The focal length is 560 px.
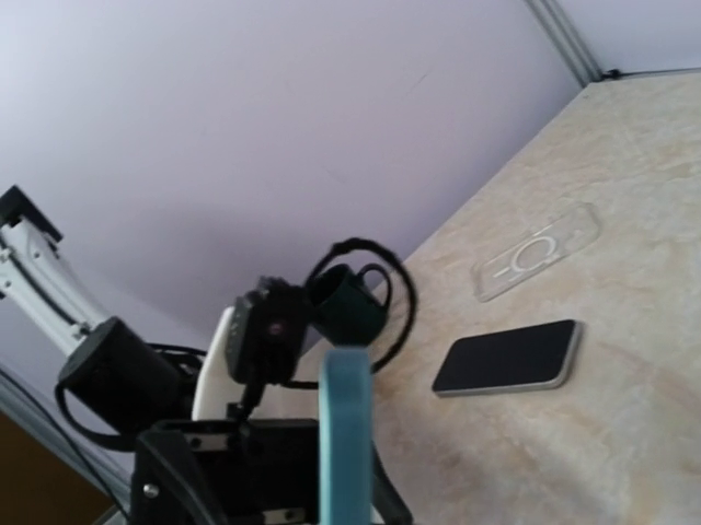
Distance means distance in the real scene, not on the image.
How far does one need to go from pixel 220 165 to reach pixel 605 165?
0.509 m

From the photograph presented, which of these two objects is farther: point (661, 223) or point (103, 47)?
point (103, 47)

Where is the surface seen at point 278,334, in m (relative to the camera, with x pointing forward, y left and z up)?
(0.278, 0.033, -0.036)

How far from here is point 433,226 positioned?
0.882 meters

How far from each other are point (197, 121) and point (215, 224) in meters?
0.148

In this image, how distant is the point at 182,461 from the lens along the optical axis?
233 mm

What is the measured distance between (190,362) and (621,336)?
1.139 ft

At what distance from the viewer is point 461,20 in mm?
823

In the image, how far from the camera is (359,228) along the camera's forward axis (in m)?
0.850

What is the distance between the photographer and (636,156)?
23.43 inches

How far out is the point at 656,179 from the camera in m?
0.538

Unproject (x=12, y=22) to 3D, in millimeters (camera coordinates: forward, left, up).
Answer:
(649, 447, 323)

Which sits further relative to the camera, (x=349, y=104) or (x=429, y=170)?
(x=429, y=170)

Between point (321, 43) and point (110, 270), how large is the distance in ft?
1.460

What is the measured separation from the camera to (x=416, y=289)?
28.78 inches

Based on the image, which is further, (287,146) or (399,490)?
(287,146)

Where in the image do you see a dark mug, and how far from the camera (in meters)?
[348, 305], 0.675 meters

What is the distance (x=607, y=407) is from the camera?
1.248ft
